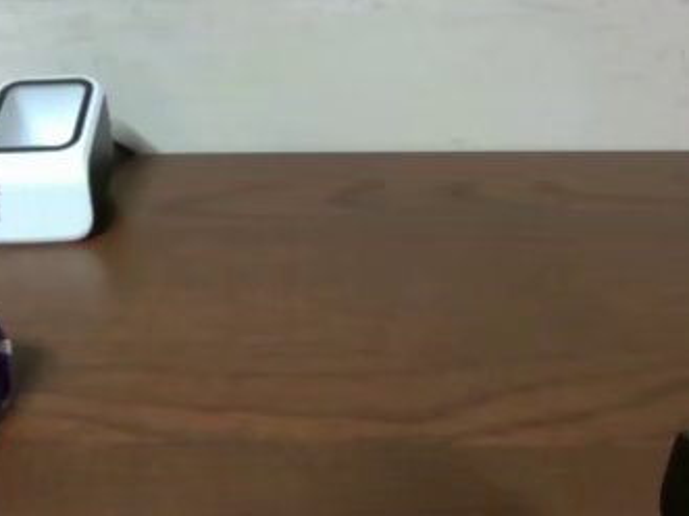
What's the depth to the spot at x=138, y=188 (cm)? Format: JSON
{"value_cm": 55.6}
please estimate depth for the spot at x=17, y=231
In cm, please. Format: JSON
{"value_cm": 46.5}
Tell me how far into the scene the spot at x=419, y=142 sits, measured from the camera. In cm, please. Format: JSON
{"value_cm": 59.9}
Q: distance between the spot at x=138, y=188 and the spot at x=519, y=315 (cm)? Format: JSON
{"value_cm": 32.7}
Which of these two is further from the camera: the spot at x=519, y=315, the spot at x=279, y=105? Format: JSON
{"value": "spot at x=279, y=105"}
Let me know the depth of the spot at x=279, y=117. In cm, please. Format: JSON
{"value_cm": 58.8}
